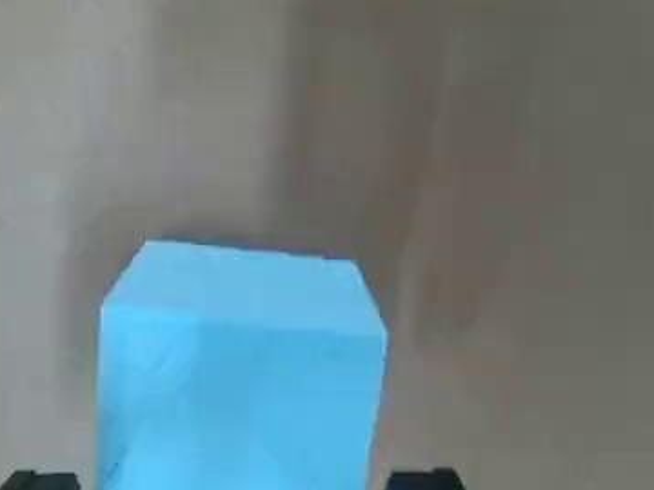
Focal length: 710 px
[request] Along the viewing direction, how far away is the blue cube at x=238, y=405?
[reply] 149 mm
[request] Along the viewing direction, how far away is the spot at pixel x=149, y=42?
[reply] 183 mm
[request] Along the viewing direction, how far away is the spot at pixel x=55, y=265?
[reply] 194 mm
